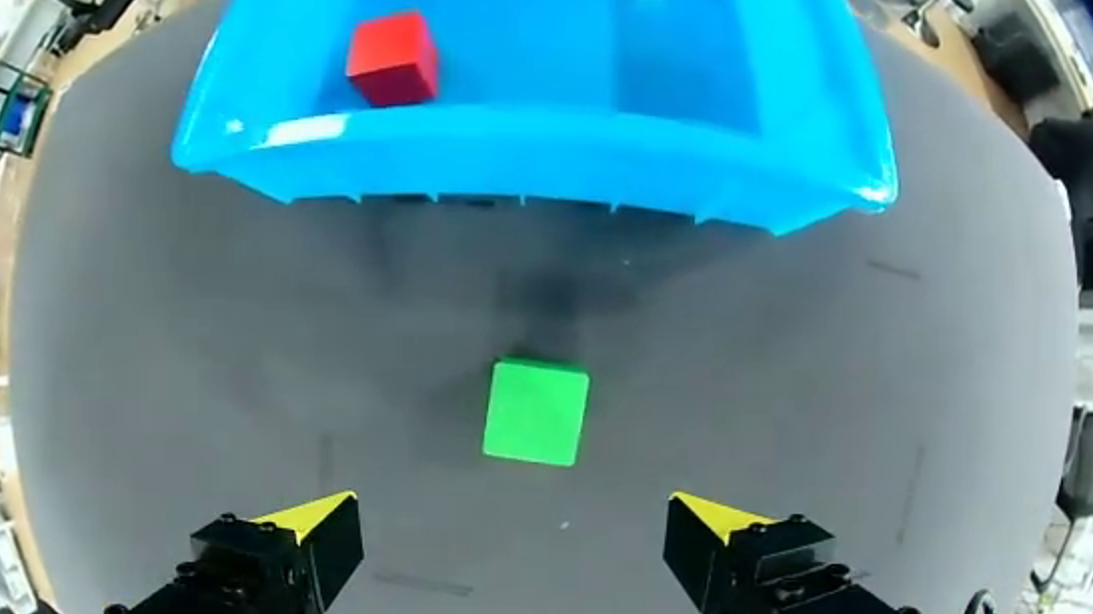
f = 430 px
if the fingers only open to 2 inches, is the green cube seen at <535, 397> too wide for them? no
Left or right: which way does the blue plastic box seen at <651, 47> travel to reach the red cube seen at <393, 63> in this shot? left
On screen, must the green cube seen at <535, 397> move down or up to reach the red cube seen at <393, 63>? up
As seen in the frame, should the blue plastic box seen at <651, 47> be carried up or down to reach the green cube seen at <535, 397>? down
